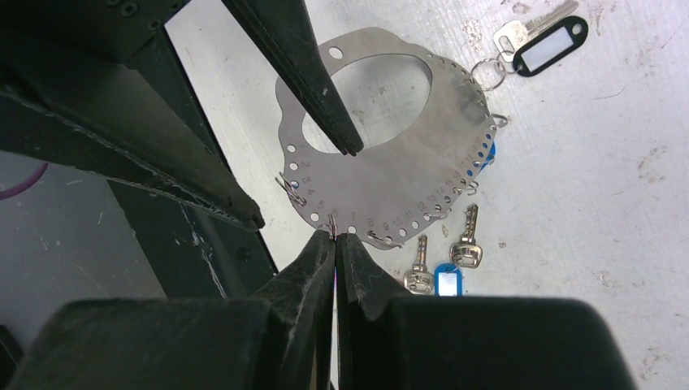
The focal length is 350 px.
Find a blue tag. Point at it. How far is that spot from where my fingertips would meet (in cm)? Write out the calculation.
Where the fingertips would meet: at (334, 237), depth: about 14.9 cm
Blue tag: at (448, 274), depth: about 28.7 cm
Forward = object depth - fingertip depth = 28.7 - 14.9 = 13.8 cm
Right of the fingertips: about 9.0 cm
Down from the fingertips: about 4.7 cm
Straight-line distance = sqrt(forward^2 + right^2 + down^2) = sqrt(13.8^2 + 9.0^2 + 4.7^2) = 17.1 cm
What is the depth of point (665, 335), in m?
0.260
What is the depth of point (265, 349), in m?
0.041
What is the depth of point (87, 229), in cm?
38.0
